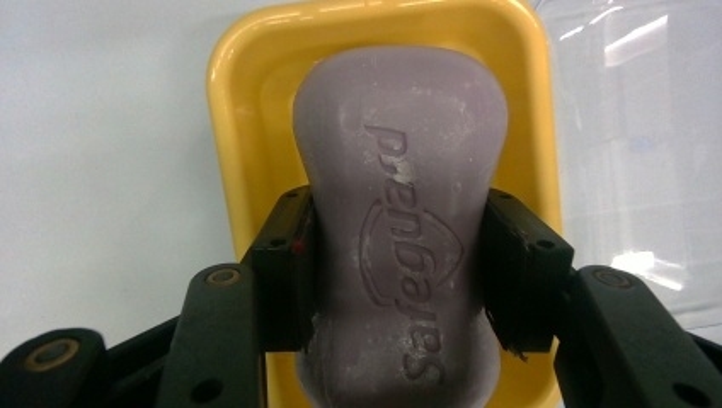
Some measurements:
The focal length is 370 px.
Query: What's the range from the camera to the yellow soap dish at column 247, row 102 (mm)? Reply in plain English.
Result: The yellow soap dish at column 247, row 102 sits 105 mm from the camera.
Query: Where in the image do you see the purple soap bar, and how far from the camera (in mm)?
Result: column 401, row 211, 71 mm
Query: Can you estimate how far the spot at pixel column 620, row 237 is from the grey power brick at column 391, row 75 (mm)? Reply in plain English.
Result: I can't spot any grey power brick.
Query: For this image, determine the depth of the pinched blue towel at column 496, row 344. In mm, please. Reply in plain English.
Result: I don't see any pinched blue towel in this image.
